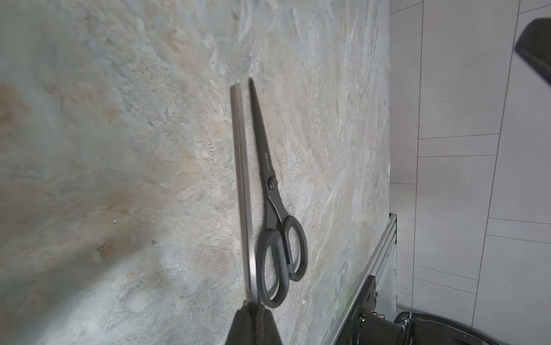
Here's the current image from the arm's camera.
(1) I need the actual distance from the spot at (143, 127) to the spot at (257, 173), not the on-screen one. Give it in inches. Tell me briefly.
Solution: The 3D distance between the spot at (143, 127) and the spot at (257, 173) comes to 3.4 in.
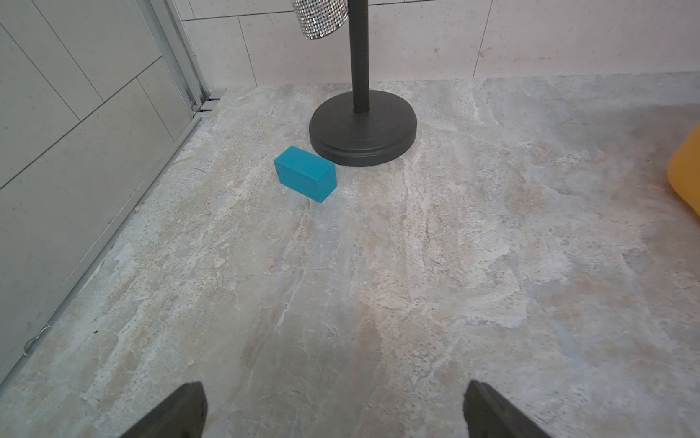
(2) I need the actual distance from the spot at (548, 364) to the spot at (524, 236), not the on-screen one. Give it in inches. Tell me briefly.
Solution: The 3D distance between the spot at (548, 364) and the spot at (524, 236) comes to 3.2 in.
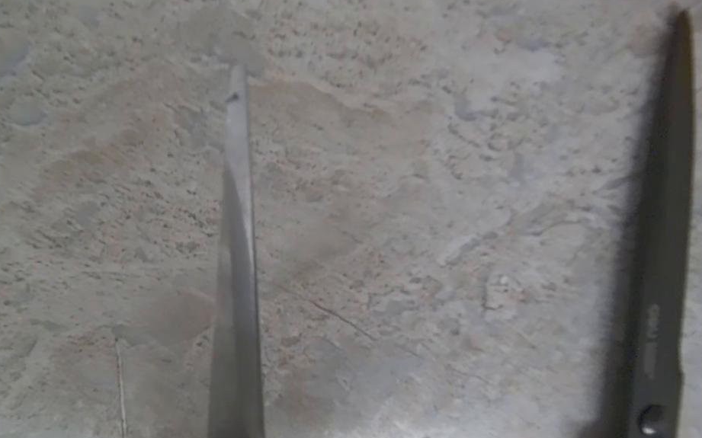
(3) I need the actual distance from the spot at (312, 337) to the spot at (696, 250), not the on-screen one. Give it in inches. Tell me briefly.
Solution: The 3D distance between the spot at (312, 337) and the spot at (696, 250) comes to 3.1 in.
